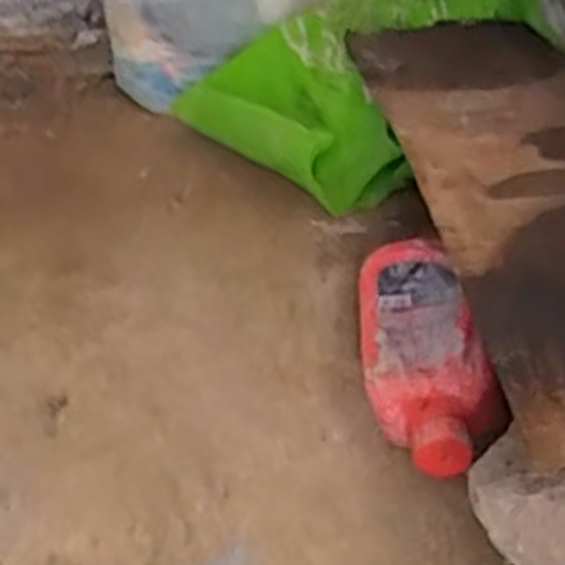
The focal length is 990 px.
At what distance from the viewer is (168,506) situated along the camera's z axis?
2.266 ft

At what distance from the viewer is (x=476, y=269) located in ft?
2.072

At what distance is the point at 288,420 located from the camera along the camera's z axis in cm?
74.8

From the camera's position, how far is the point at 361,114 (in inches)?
41.12

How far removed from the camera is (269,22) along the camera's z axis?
1132 mm

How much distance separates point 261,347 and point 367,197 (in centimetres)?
25.3

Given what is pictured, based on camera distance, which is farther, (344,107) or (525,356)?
(344,107)

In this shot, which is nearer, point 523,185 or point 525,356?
point 525,356

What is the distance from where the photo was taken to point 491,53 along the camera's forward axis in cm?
104.3

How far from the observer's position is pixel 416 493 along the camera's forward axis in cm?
65.2

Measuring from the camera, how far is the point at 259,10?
113.3cm

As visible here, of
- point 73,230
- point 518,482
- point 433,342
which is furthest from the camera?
point 73,230

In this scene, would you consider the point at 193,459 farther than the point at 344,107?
No

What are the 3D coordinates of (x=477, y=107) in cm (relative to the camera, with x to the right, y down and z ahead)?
(17.9, -16.0, 90.3)

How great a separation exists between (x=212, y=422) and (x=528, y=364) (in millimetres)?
290

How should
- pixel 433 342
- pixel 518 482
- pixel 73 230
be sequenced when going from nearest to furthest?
pixel 518 482, pixel 433 342, pixel 73 230

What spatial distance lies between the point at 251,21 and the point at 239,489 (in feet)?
2.058

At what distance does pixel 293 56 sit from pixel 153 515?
594 mm

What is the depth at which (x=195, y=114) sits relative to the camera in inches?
43.62

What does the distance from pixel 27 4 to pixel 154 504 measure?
1.052 meters

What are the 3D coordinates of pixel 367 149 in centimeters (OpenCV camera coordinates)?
(8.9, -13.6, 103.0)

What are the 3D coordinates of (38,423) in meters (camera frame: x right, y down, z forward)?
(-0.187, 0.111, 0.796)

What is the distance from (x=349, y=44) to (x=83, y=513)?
65.1cm
